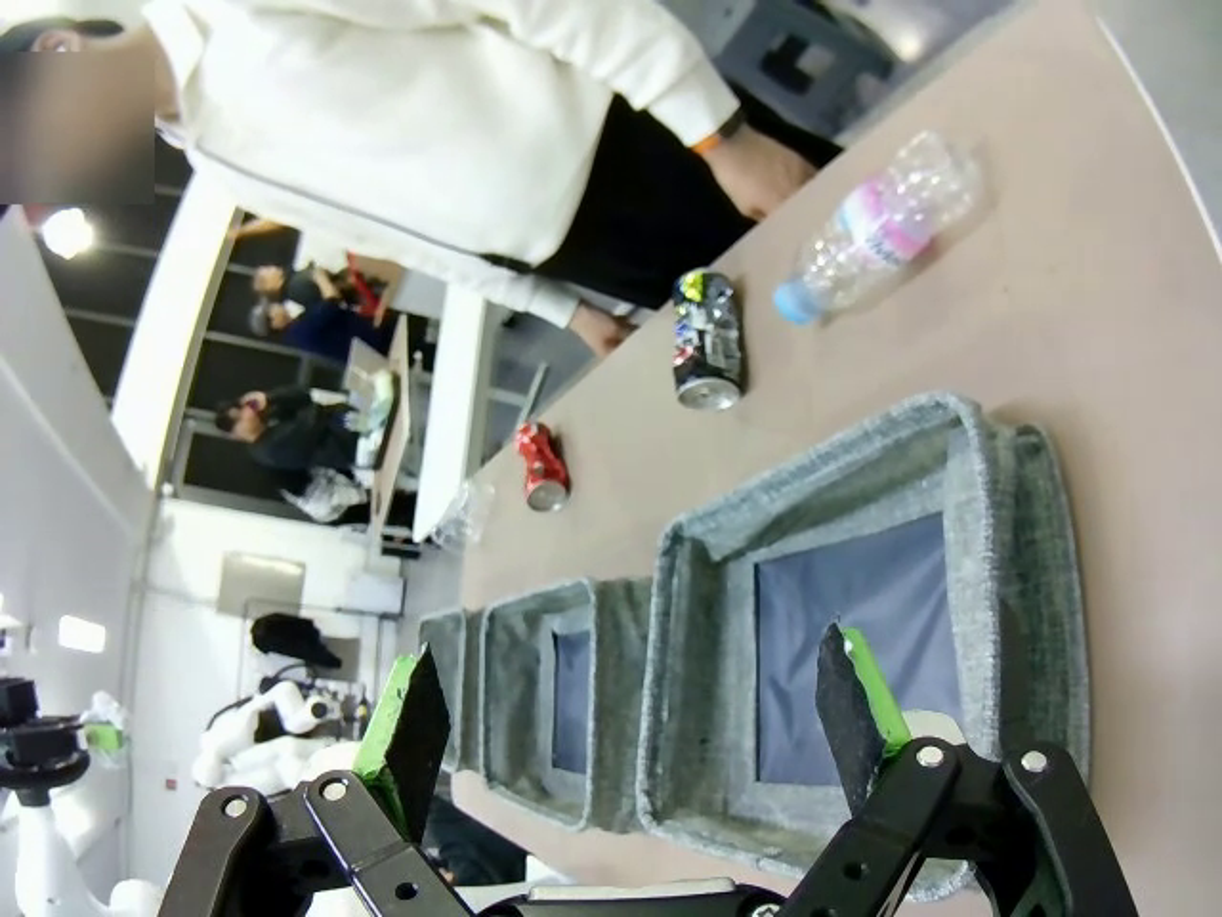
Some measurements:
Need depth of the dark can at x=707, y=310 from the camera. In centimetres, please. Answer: 56.9cm
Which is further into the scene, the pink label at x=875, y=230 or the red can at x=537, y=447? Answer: The red can
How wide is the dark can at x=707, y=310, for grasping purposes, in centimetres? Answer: 5.2cm
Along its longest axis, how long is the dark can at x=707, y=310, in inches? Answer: 4.7in
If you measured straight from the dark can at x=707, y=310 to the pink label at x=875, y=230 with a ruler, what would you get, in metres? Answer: 0.207m
